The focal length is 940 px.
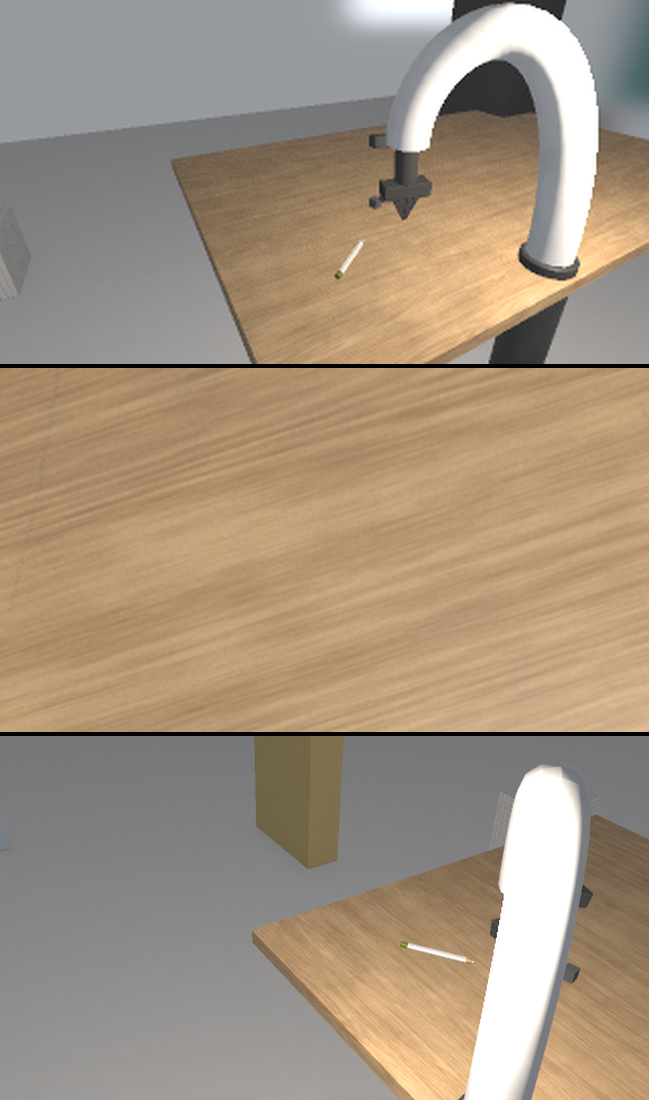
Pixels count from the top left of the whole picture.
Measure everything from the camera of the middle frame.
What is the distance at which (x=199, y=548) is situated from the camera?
160 millimetres

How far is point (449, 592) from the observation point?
168 millimetres

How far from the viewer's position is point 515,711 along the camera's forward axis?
0.574 ft

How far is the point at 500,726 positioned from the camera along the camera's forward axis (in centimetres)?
17.5

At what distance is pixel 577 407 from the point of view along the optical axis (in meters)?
0.162

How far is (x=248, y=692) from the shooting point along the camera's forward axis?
6.62 inches

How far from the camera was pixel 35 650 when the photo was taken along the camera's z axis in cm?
16.2
